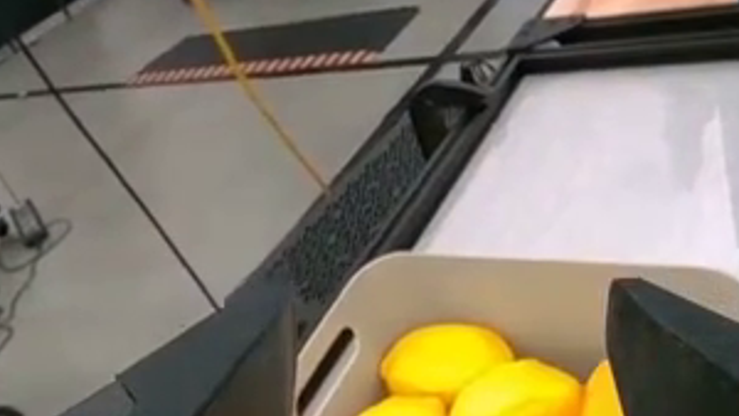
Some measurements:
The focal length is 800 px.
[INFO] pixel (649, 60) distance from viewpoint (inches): 25.8
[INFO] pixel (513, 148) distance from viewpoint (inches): 24.7
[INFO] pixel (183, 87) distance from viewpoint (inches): 141.6
